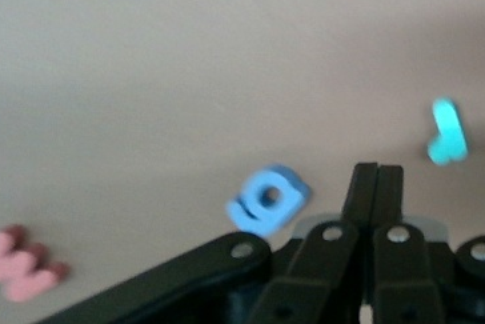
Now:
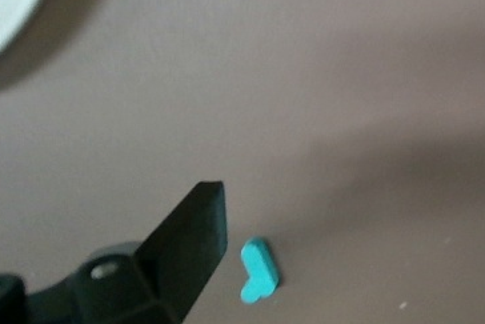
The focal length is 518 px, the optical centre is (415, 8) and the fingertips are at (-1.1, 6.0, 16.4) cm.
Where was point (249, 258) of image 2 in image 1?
[441, 113]
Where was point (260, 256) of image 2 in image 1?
[451, 114]
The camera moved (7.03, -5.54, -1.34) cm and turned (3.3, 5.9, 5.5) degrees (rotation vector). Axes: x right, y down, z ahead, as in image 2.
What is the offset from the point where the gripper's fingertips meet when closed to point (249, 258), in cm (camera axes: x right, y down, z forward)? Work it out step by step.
Match in image 1: (441, 113)
Lens distortion: small
With the camera's turn undone = (441, 113) rotated by (-3.3, -5.9, -5.5) degrees = (399, 144)
Disparity in x = 399 − 249 = 150 px
Pixels from centre = 399 − 415 = -16 px
Depth = (focal length × move right − pixels from centre × move ahead) ÷ disparity = (518 × 7.03 − (-16) × (-1.34)) ÷ 150 = (3641.54 − 21.44) ÷ 150 = 3620.1 ÷ 150 = 24.1 cm
Right of the camera = (x − centre x) × depth ÷ focal length = (249 − 415) × 24.1 ÷ 518 = -7.7 cm
Down from the camera = (y − centre y) × depth ÷ focal length = (258 − 8) × 24.1 ÷ 518 = 11.6 cm
From the fingertips = (right, down, depth) − fingertips = (-7.7, 11.6, 24.1) − (-1.1, 6.0, 16.4) = (-6.6, 5.6, 7.7) cm
Between the fingers? no
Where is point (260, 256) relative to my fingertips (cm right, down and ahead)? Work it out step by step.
Match in image 1: (451, 114)
Lens distortion: small
With the camera's turn undone = (451, 114) rotated by (-3.3, -5.9, -5.5) degrees = (409, 144)
Disparity in x = 409 − 260 = 149 px
Pixels from centre = 409 − 415 = -6 px
Depth = (focal length × move right − pixels from centre × move ahead) ÷ disparity = (518 × 7.03 − (-6) × (-1.34)) ÷ 149 = (3641.54 − 8.04) ÷ 149 = 3633.5 ÷ 149 = 24.4 cm
Right of the camera ≈ -7.4 cm
Down from the camera ≈ 11.8 cm
From the fingertips = (right, down, depth) − fingertips = (-7.4, 11.8, 24.4) − (-1.1, 6.0, 16.4) = (-6.3, 5.8, 8.0) cm
Between the fingers? no
